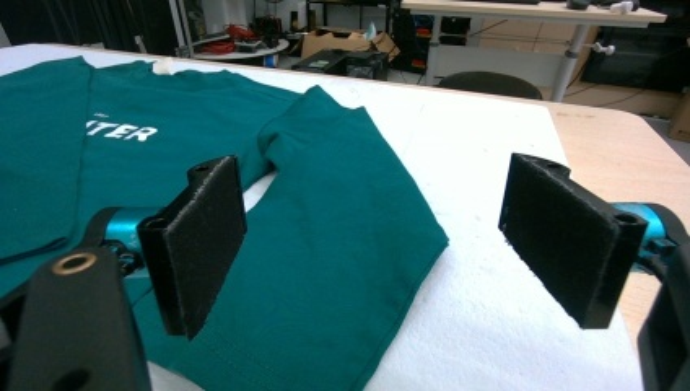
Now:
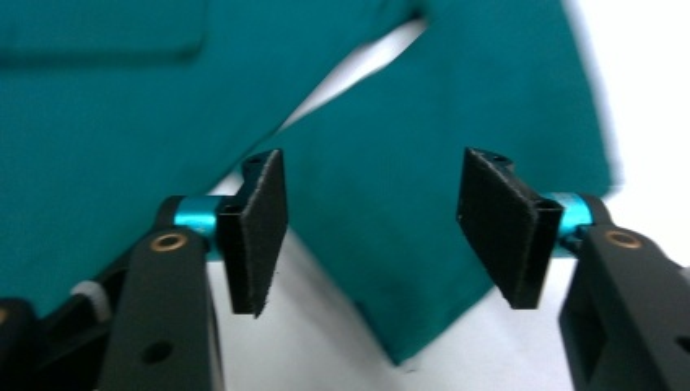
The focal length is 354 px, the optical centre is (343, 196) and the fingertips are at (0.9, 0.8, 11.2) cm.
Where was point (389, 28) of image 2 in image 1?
[249, 181]
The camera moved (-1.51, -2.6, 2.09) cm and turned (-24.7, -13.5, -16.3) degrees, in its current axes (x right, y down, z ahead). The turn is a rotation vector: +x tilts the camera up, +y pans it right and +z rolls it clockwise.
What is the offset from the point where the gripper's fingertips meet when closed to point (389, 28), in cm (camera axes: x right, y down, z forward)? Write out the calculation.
Match in image 1: (249, 181)
Lens distortion: small
With the camera's turn undone = (249, 181) rotated by (24.7, 13.5, 16.3) degrees = (360, 2)
Shift in x = 360 − 389 = -29 px
Pixels from centre = 360 − 343 = 17 px
Depth = (focal length × move right − pixels from centre × move ahead) ÷ shift = (354 × (-1.51) − 17 × 2.09) ÷ (-29) = (-534.54 − 35.53) ÷ (-29) = -570.07 ÷ (-29) = 19.7 cm
Right of the camera = (x − centre x) × depth ÷ focal length = (389 − 343) × 19.7 ÷ 354 = 2.6 cm
Down from the camera = (y − centre y) × depth ÷ focal length = (28 − 196) × 19.7 ÷ 354 = -9.3 cm
Offset = (right, down, depth) − fingertips = (2.6, -9.3, 19.7) − (0.9, 0.8, 11.2) = (1.7, -10.1, 8.5) cm
Between the fingers? no
